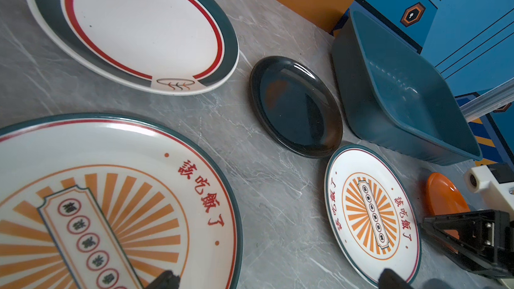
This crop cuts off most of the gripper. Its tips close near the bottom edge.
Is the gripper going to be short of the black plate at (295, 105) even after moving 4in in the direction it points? Yes.
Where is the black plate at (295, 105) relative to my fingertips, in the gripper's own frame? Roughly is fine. 3cm right, then 2cm up, then 24cm forward.
